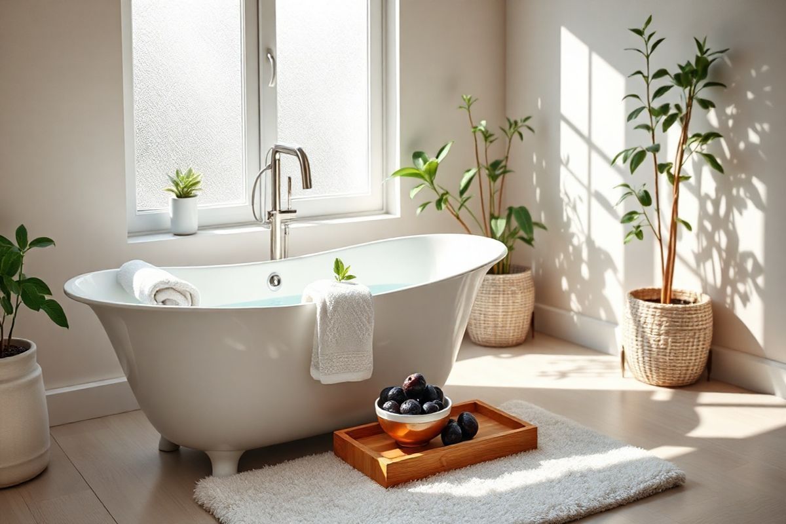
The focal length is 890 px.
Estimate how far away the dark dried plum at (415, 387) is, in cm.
284.4
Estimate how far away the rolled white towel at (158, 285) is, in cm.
281.6
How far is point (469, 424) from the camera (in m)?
2.896
